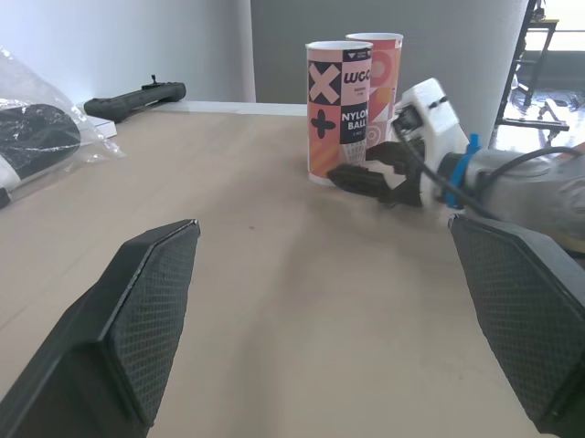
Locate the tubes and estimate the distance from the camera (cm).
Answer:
(340, 100), 39.5 cm

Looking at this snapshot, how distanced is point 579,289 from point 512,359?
0.021m

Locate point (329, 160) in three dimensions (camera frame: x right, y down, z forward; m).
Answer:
(0.042, -0.066, 0.422)

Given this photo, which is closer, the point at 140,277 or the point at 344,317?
the point at 140,277

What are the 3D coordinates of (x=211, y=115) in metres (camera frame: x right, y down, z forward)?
(-0.167, -0.204, 0.728)

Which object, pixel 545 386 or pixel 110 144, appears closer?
pixel 545 386

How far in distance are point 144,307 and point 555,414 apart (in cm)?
7.6

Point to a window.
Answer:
[558,36]

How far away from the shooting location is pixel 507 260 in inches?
2.94

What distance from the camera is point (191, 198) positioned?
40.3 centimetres

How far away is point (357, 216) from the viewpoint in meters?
0.363

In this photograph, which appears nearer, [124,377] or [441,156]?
[124,377]

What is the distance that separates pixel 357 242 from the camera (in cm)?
32.2

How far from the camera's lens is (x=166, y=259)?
77mm

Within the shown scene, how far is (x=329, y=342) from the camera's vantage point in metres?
0.228

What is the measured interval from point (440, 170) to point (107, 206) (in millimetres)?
350

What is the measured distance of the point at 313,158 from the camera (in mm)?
434

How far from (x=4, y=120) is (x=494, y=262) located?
1.744ft

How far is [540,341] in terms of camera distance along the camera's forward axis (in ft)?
0.212
